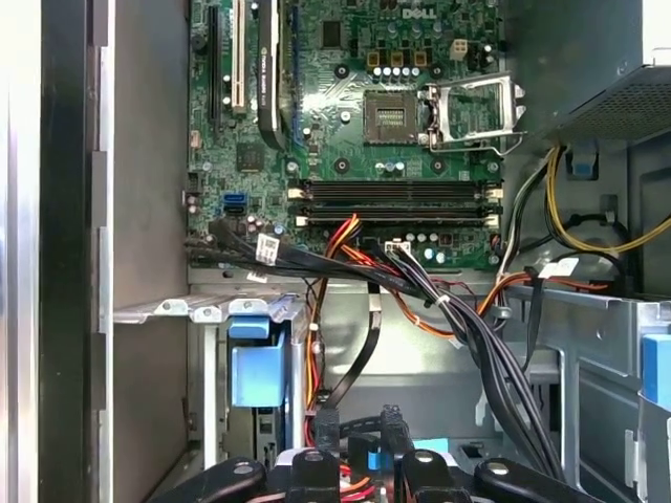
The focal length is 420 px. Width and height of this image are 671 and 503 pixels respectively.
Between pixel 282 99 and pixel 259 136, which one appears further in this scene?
pixel 259 136

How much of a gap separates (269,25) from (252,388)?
0.214 m

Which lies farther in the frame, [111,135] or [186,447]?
[186,447]

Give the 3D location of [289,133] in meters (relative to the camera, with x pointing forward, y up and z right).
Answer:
(0.306, 0.090, -0.032)

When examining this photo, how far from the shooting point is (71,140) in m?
0.166

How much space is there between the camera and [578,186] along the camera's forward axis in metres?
0.333

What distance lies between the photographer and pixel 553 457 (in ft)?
0.682

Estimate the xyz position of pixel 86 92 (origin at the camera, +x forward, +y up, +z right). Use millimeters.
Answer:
(168, 66, -101)

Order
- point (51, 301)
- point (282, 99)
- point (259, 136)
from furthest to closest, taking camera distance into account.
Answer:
point (259, 136)
point (282, 99)
point (51, 301)

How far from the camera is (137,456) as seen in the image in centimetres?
23.9

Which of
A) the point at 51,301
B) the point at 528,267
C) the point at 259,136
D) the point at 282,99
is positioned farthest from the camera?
the point at 259,136

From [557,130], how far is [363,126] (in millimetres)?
136

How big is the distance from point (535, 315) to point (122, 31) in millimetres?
283

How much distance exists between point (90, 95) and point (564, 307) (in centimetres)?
25.7

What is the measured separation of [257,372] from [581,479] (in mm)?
185

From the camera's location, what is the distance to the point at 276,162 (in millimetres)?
324

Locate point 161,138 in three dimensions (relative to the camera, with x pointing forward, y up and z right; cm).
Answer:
(27.7, 7.8, -11.5)

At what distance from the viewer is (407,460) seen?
4.20 inches

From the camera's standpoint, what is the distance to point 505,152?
0.302 metres

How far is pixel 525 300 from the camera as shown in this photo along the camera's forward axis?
0.909 feet

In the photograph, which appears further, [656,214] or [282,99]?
[656,214]

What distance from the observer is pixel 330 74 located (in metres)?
0.325

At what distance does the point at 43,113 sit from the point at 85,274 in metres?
0.067
